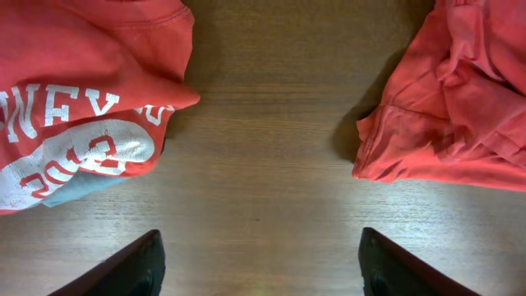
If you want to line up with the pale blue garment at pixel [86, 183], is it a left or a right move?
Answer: left
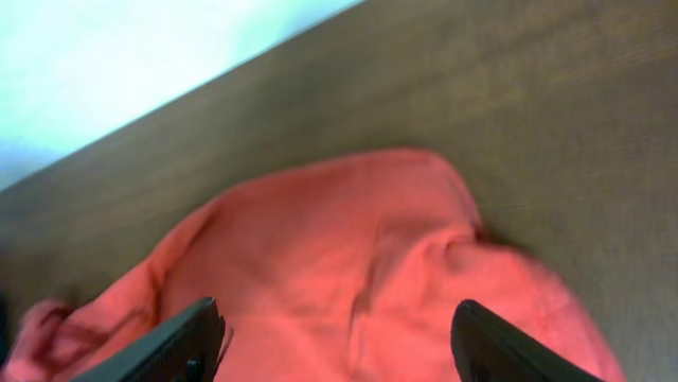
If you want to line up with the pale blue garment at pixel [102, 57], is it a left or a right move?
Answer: left
